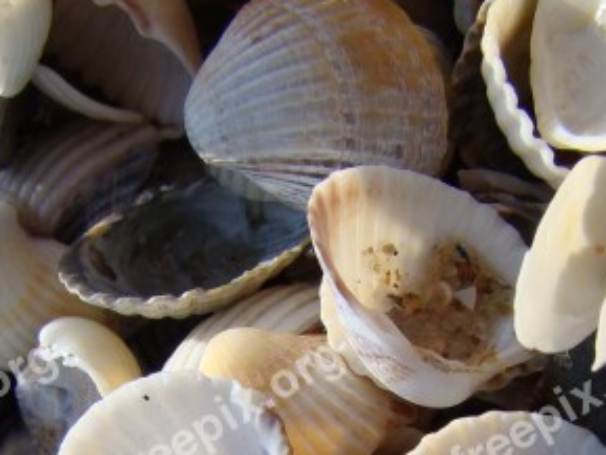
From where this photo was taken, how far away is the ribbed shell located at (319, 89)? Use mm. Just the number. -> 212
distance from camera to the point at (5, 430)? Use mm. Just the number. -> 243
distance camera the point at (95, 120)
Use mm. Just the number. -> 237
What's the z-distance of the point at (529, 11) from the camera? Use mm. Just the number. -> 211
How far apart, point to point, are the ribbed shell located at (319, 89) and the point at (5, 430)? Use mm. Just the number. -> 62
